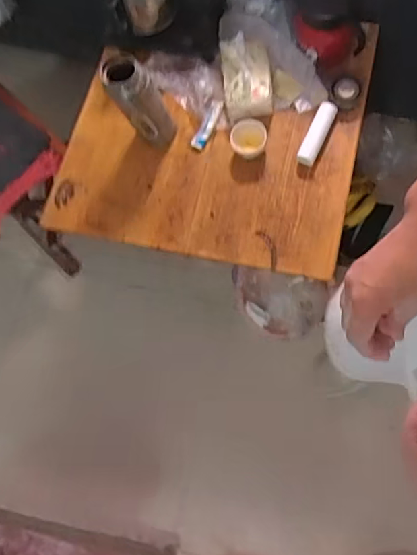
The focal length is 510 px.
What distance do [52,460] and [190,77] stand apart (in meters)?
1.102

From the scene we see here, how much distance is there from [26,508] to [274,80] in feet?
4.232

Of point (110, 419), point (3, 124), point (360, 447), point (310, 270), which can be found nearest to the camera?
point (310, 270)

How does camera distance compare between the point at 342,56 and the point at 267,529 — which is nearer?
the point at 342,56

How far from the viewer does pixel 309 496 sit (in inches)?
55.87

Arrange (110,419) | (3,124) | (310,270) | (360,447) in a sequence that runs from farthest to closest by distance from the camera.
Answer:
(110,419)
(360,447)
(3,124)
(310,270)

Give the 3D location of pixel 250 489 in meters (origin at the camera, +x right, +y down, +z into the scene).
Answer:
(0.130, 0.549, 1.452)

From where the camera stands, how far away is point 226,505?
1.456m

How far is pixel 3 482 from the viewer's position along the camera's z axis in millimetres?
1598

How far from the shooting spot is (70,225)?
3.519 ft

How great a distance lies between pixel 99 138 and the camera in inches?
43.38

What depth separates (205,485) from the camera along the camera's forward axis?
58.08 inches

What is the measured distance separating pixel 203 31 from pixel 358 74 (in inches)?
14.41

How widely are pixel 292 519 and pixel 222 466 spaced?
0.227 metres

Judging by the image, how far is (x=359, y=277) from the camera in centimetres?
47.0

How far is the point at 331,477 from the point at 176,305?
2.087 feet

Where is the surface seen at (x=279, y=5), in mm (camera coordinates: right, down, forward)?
(155, -608, 1048)

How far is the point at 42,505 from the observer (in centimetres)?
156.9

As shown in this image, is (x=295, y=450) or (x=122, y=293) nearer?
(x=295, y=450)

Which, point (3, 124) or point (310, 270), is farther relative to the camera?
point (3, 124)

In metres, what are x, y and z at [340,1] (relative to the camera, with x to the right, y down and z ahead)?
(0.301, -0.638, 1.057)

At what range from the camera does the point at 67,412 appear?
5.212 ft

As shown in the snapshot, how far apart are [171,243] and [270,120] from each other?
34.0 cm
